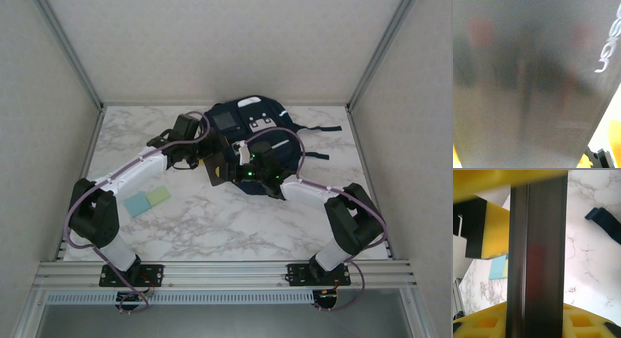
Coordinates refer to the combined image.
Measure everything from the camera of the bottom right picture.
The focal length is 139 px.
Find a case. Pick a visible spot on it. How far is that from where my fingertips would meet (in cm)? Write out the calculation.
Where the fingertips would meet: pixel (533, 307), depth ≈ 9.3 cm
Case: pixel (537, 257), depth ≈ 5.8 cm
Ahead = object depth - fingertip depth = 5.8 - 9.3 = -3.5 cm
Right of the fingertips ≈ 0.2 cm
Down from the fingertips ≈ -3.4 cm
Total distance = √(ahead² + right² + down²) = √((-3.5)² + 0.2² + (-3.4)²) = 4.9 cm
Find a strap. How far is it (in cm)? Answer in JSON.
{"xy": [605, 222], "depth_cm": 21.6}
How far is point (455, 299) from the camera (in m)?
0.550
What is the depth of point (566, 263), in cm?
25.4
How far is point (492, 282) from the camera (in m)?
0.408
